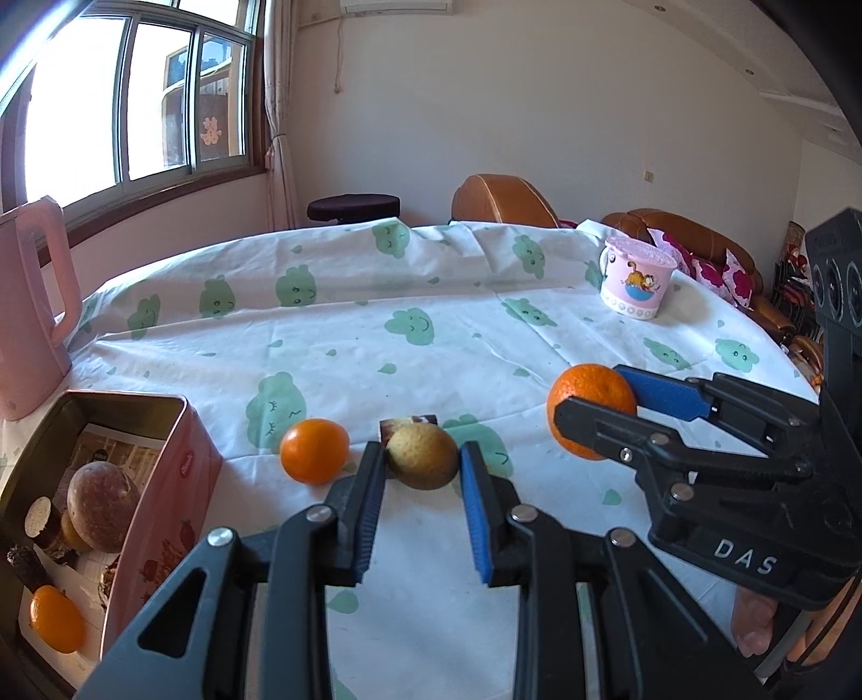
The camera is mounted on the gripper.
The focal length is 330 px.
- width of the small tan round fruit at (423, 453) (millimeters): 25
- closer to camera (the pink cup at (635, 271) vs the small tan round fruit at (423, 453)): small tan round fruit
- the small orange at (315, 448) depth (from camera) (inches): 6.1
